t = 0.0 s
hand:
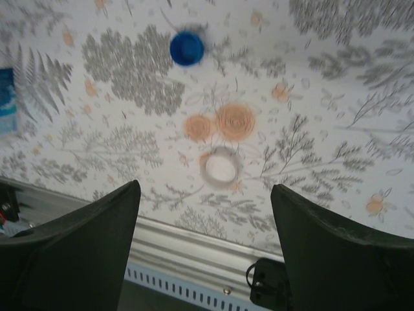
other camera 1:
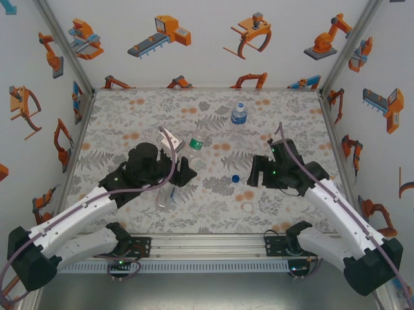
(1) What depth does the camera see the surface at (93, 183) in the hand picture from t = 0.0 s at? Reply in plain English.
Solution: I'd estimate 0.357 meters.
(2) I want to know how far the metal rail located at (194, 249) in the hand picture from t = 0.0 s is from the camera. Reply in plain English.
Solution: Maybe 0.338 meters.
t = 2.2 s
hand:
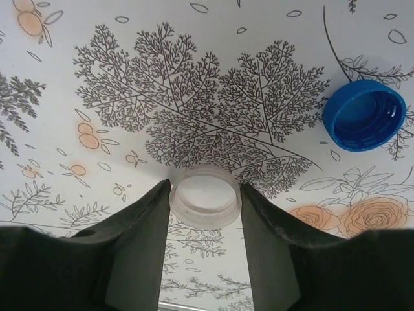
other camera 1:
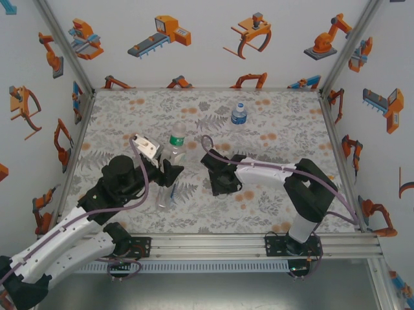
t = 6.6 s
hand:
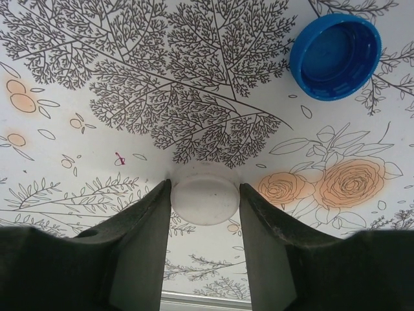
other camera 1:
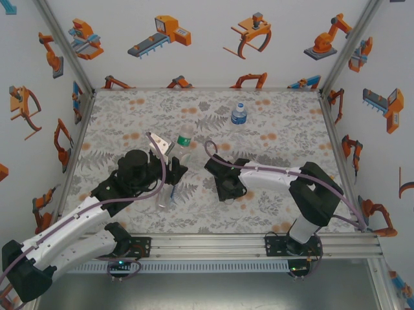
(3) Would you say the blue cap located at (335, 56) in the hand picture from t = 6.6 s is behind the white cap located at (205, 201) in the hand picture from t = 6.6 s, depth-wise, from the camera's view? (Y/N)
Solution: N.
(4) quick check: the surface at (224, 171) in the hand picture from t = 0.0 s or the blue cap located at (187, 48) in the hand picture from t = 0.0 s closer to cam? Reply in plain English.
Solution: Going with the blue cap located at (187, 48) in the hand picture from t = 0.0 s.
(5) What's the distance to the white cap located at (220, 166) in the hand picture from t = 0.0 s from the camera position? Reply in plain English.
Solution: Looks like 0.281 meters.
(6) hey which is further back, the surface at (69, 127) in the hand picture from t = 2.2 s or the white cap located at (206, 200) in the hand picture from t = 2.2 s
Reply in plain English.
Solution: the white cap located at (206, 200) in the hand picture from t = 2.2 s
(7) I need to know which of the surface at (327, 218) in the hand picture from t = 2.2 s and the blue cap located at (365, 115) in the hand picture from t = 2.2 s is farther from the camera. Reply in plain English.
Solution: The surface at (327, 218) in the hand picture from t = 2.2 s is farther.
